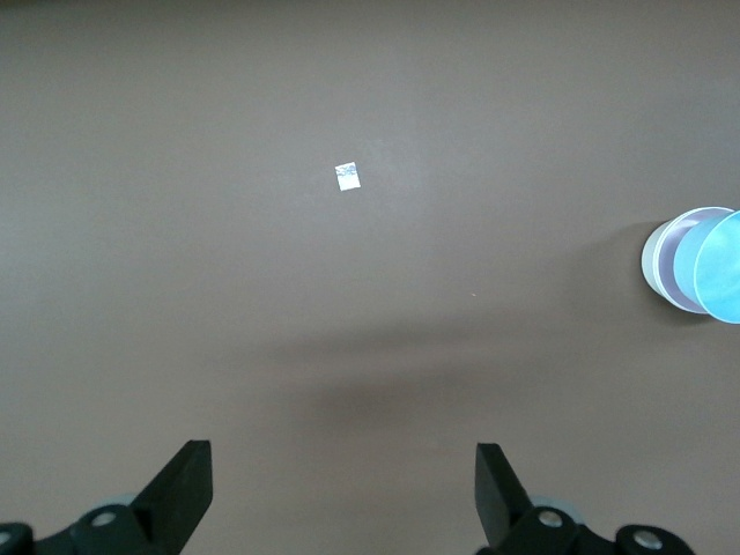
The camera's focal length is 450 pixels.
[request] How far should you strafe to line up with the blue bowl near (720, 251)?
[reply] 345 mm to the right
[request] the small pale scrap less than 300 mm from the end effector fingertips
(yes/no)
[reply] No
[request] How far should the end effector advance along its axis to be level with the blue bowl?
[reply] 272 mm
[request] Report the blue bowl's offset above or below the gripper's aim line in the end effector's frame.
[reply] 69 mm up
